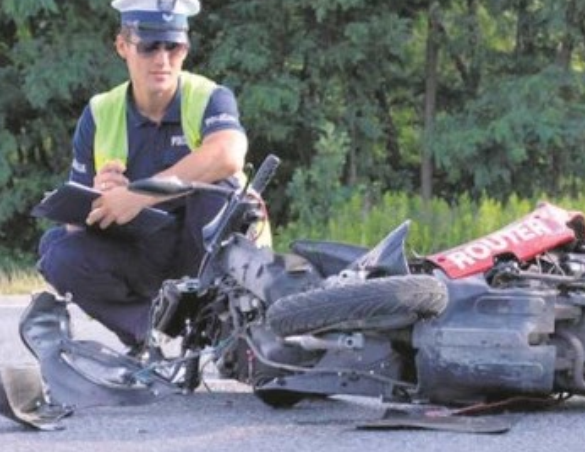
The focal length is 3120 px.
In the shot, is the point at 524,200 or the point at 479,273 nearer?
the point at 479,273

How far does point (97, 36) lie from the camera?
34.2m

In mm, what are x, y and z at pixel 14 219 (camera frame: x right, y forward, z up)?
(-3211, 35991, 78)

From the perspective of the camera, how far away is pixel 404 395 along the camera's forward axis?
10080 mm

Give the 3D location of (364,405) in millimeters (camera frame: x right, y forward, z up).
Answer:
(245, 10679, -612)

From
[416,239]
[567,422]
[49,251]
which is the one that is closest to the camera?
[567,422]

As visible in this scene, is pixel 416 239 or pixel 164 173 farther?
pixel 416 239

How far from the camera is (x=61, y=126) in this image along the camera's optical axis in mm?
36249

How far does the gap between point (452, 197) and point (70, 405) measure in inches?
970

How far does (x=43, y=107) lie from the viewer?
34.2 metres

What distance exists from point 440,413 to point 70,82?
23.9m

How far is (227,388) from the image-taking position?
11.4 metres

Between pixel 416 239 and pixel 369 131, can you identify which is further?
pixel 369 131

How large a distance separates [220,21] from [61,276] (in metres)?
24.9

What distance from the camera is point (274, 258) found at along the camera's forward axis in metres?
10.4

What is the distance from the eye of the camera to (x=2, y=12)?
34663mm

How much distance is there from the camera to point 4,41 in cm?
3646

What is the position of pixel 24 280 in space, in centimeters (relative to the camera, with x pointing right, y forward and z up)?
(-187, 2171, -38)

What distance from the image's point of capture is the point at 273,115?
3407cm

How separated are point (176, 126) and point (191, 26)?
2575 cm

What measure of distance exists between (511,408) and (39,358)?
5.57ft

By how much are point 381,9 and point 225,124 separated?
945 inches

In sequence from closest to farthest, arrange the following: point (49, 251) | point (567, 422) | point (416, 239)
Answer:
1. point (567, 422)
2. point (49, 251)
3. point (416, 239)
